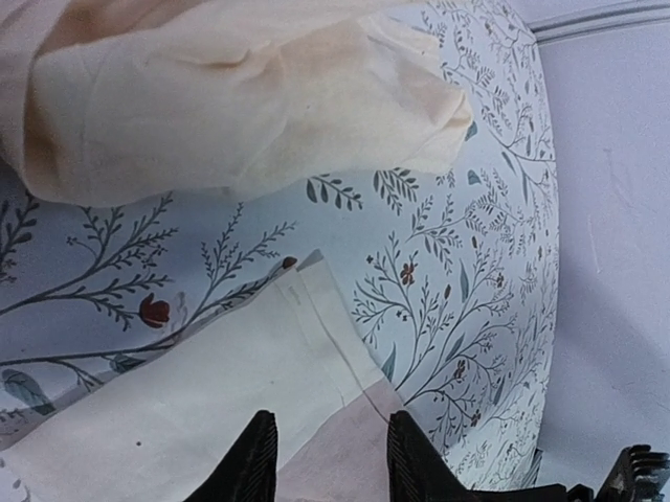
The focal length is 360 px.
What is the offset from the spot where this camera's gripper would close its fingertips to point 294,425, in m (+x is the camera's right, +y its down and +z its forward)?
(-0.017, 0.031, 0.057)

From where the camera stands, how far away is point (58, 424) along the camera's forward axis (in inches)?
3.37

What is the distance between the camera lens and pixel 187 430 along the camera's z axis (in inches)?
4.62

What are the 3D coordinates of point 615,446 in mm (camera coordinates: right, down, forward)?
(479, 339, 404)

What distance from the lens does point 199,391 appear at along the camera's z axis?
0.398ft

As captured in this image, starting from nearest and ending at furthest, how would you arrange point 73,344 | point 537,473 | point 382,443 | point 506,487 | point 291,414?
point 73,344 → point 291,414 → point 382,443 → point 506,487 → point 537,473

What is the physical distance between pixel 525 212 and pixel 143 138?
13.87 inches

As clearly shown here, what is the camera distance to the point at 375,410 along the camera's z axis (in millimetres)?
186

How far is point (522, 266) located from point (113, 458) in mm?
363

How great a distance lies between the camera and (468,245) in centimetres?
24.6

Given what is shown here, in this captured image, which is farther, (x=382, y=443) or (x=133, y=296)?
(x=382, y=443)

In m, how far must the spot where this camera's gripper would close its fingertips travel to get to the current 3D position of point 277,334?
0.06

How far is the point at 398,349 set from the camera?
0.20 meters

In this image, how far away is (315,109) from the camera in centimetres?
11.3

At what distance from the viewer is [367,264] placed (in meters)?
0.18

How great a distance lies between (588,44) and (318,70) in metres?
0.56

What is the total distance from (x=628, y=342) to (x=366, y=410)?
490 mm

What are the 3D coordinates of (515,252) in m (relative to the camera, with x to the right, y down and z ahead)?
(0.176, 0.006, 0.312)

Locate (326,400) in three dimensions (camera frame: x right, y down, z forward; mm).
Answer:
(-3, 75, 162)

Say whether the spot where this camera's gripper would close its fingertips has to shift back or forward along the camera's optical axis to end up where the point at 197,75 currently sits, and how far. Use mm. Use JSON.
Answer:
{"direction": "back", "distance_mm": 26}

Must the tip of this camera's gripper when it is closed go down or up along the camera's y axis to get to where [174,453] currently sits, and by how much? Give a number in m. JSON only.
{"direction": "down", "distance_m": 0.028}

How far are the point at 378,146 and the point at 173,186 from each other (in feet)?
0.25

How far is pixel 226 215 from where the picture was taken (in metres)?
0.13

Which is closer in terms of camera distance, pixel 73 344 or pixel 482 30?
pixel 73 344

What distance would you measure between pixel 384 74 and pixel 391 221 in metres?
0.08

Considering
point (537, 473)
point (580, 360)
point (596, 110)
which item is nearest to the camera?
point (596, 110)

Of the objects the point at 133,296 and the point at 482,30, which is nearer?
the point at 133,296
